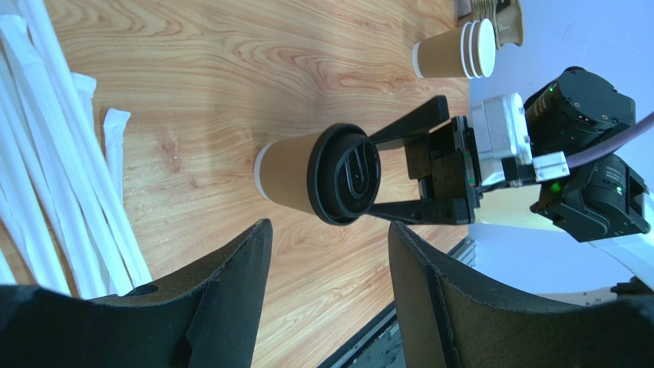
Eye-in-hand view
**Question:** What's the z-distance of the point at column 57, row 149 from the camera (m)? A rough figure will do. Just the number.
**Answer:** 0.20

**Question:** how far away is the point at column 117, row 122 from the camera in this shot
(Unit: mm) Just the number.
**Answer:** 228

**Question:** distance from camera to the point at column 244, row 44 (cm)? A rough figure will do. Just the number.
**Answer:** 31

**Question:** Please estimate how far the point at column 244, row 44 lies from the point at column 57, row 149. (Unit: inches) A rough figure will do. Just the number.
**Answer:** 7

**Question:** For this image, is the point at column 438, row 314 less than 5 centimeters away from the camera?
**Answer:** no

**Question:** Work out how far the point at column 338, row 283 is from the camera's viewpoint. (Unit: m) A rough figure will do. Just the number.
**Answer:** 0.45

